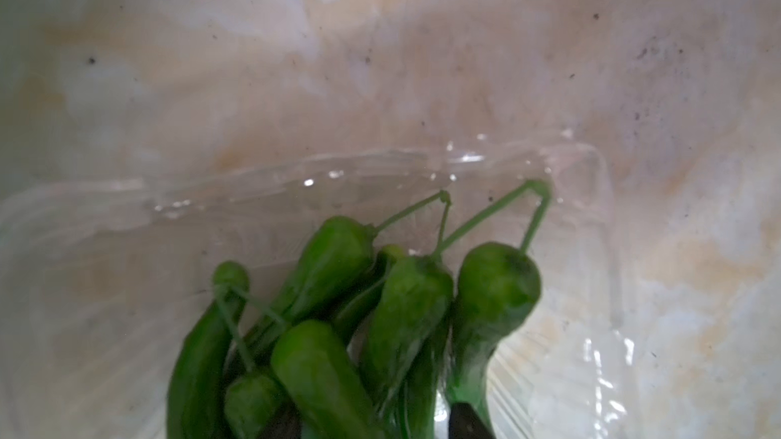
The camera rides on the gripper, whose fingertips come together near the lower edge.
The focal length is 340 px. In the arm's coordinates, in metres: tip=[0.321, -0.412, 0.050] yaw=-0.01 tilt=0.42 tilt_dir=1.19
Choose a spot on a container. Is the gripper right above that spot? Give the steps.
Container: at (80, 298)
Spot straight below the gripper: (369, 421)
Offset right in the picture ≈ -0.092 m
Offset up in the picture ≈ 0.027 m
Picture right, in the arm's axes = (cos(yaw), sin(yaw)) = (cos(-0.01), sin(-0.01)) = (1.000, -0.010)
Picture up, in the arm's axes = (-sin(yaw), cos(yaw)) = (0.010, 1.000)
Move = offset right × picture right + offset up × picture up = -0.092 × (1.000, -0.010) + 0.027 × (0.010, 1.000) = (-0.092, 0.028) m
Goal = tip + move = (0.321, -0.412) + (-0.092, 0.028) = (0.229, -0.384) m
Length of the move = √((-0.092)² + 0.028²) = 0.096 m
Lined up (within 0.02 m)? 0.096 ≥ 0.02, so no
